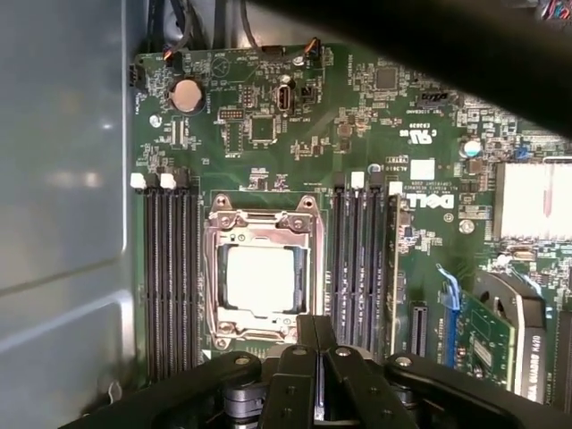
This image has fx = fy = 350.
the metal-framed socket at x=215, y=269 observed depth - 22.4 cm
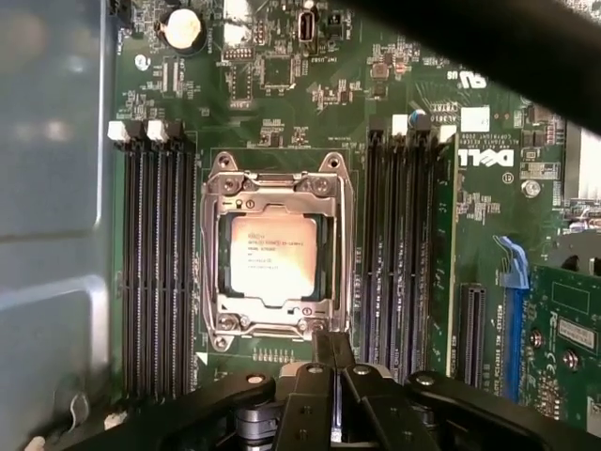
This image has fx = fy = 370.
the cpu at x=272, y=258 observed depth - 18.1 cm
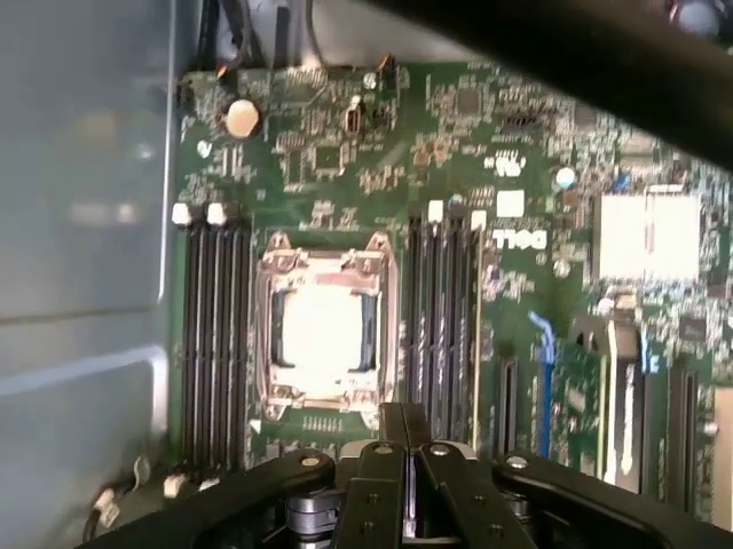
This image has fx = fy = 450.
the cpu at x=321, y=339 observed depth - 23.7 cm
